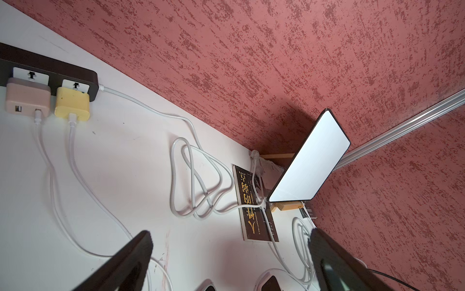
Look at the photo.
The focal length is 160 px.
- Along the gripper's pointing direction, how far is the fingertip plane from the book? Measure in millimeters. Use a full sentence.
- The forward offset of the book from the gripper's fingertips along the tool axis is 238 mm.
- Need the left-right offset of the book wrt the fingertips. Measure in millimeters. Use a full sentence.
- The lateral move that lines the hand up with the book is 64 mm to the right.
